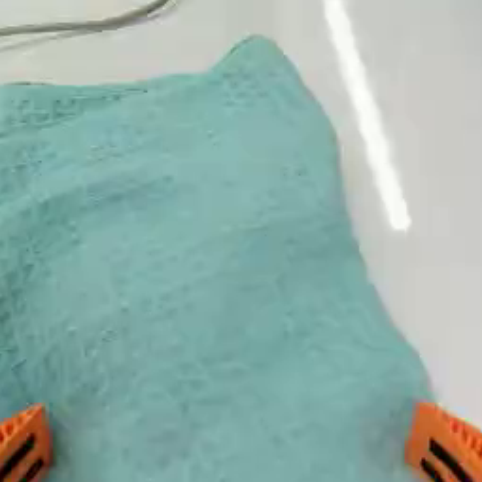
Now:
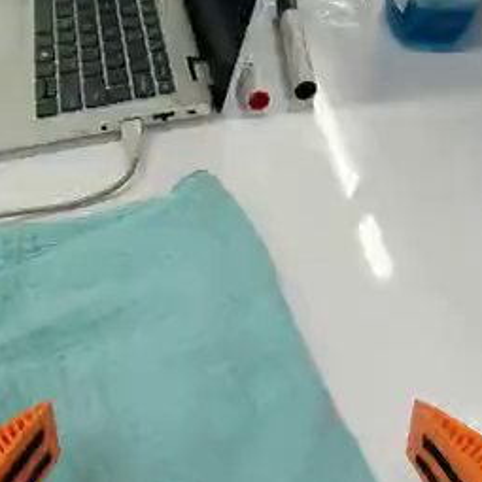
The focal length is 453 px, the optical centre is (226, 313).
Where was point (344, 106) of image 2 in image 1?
out of view
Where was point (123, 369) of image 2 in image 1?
[173, 167]
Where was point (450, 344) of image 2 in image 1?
out of view
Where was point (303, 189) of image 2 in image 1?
[367, 12]
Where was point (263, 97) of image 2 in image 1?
out of view
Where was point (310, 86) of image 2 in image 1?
out of view
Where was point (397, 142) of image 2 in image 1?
out of view
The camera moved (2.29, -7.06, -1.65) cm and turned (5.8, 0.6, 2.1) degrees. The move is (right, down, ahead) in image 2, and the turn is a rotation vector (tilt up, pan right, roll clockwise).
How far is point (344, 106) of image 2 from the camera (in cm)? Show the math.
Match in image 1: out of view, so can't triangulate
Estimated depth: about 33.6 cm
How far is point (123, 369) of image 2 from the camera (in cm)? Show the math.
Match in image 1: (173, 167)
Lens distortion: small
With the camera's turn undone = (173, 167) rotated by (-5.8, -0.6, -2.1) degrees = (165, 218)
Parallax in y = 218 - 369 = -151 px
Pixels from centre = 218 - 313 = -95 px
Depth = (focal length * move down - pixels from centre * move ahead) / parallax = (453 * (-7.06) - (-95) * (-1.65)) / (-151) = (-3198.18 - 156.75) / (-151) = -3354.93 / (-151) = 22.2 cm
